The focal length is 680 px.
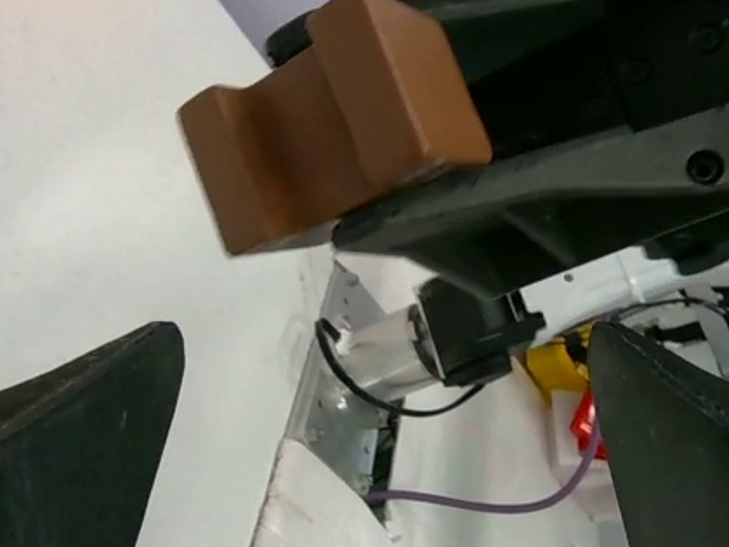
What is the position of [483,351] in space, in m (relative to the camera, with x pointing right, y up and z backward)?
(0.088, -0.058, -0.497)

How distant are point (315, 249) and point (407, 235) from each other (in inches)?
18.70

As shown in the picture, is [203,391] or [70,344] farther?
[203,391]

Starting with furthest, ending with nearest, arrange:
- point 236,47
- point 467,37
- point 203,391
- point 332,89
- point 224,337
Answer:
1. point 236,47
2. point 224,337
3. point 203,391
4. point 467,37
5. point 332,89

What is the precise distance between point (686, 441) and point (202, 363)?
39.1cm

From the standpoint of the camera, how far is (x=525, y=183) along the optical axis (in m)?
0.149

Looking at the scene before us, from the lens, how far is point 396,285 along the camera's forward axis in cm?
73.6

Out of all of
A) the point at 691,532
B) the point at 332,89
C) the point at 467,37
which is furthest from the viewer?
the point at 467,37

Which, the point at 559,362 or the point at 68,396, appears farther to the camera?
the point at 559,362

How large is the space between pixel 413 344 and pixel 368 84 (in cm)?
43.8

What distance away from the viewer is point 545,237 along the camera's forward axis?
177 mm

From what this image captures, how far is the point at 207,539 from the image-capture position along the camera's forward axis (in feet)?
1.308

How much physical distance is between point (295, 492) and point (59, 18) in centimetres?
36.4

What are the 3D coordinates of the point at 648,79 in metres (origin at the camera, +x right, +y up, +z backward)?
(0.075, 0.051, -0.172)

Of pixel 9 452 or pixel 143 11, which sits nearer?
pixel 9 452

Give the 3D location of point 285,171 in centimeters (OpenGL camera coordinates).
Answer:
(-1.6, 2.1, -14.1)

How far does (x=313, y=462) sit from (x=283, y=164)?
0.393 metres

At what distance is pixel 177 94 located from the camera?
1.813ft

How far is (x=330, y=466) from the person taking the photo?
51.7 cm

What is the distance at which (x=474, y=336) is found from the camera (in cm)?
49.6

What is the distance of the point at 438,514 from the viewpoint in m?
0.624

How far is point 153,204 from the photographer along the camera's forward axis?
475mm

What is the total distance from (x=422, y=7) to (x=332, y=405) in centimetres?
43.6
